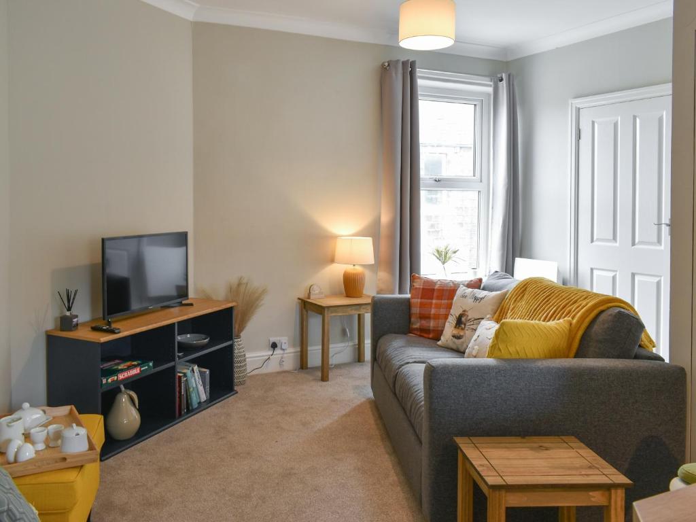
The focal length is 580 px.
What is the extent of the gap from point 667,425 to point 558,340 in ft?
1.57

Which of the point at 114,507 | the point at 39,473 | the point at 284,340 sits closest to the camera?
the point at 39,473

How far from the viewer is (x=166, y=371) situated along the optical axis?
135 inches

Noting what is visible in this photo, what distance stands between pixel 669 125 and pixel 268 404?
3281 mm

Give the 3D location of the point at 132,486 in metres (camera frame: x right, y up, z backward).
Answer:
(-0.97, -1.02, -2.61)

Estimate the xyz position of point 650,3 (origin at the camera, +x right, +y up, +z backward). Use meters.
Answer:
(2.06, 1.76, -3.93)

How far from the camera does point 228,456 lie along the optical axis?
9.66ft

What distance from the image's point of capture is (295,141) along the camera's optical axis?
4422 millimetres

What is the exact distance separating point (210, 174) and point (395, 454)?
2.37 meters

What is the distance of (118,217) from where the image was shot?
11.6ft

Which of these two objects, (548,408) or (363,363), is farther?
(363,363)

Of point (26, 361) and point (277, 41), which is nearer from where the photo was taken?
point (26, 361)

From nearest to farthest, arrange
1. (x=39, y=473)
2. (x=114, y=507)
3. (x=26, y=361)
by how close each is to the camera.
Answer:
(x=39, y=473), (x=114, y=507), (x=26, y=361)

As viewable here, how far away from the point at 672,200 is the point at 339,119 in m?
2.80

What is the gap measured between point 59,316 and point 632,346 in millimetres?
2845

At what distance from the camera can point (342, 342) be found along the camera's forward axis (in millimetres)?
4707

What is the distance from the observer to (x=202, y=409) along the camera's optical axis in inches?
141

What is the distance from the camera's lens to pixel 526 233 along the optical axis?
5.18m

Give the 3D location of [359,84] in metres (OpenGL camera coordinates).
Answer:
(0.09, 1.41, -4.62)

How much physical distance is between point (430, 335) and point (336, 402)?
0.77m

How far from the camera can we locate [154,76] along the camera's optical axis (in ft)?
12.4

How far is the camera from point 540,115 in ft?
16.2

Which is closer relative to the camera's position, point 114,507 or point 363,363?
point 114,507
